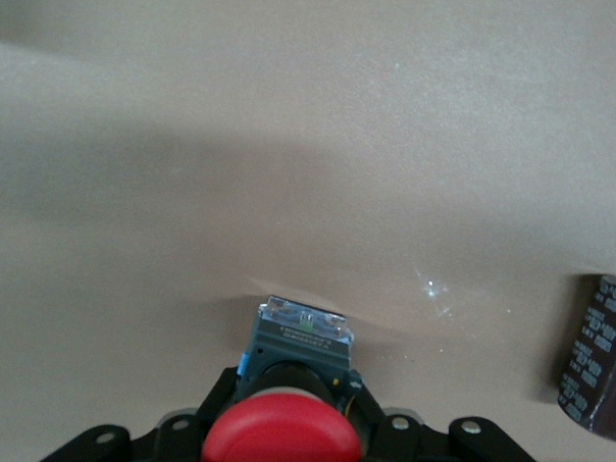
Q: Which is the far one, pixel [522, 350] or the red button at pixel [279, 439]?
A: pixel [522, 350]
Q: Pixel [116, 84] and pixel [50, 398]: which is further from the camera?
A: pixel [50, 398]
Q: So how far away from us is pixel [125, 62] in this picture? [cm] Just the number.
A: 14
Q: What is the depth value of pixel [391, 215]? [cm] Just the number.
A: 15
Q: How long would a straight line from pixel [50, 398] to the red button at pixel [279, 439] be? [cm] Just the number.
A: 13
Q: Give the depth of pixel [88, 177] relative to the camera. [cm] Just the number.
A: 15
Q: Compute the depth of pixel [438, 218] in camera coordinates. [cm] Just the number.
A: 15
